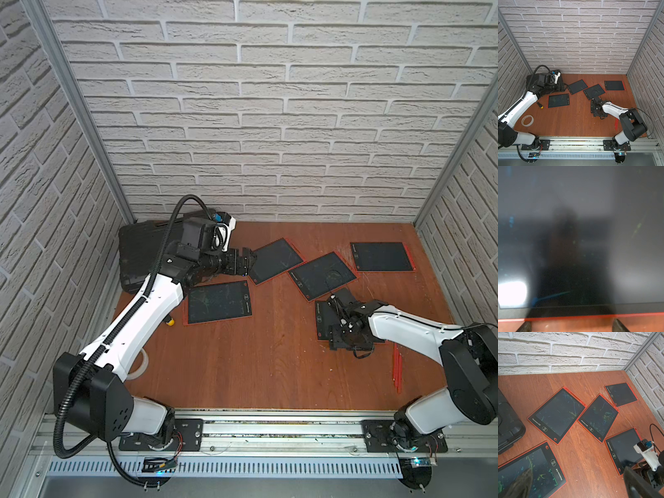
For the TCP to reach the tablet seen at (590, 234), what translation is needed in the TCP frame? Reply in plain English.
Estimate: 0.011 metres right, 0.071 metres up and 0.012 metres forward.
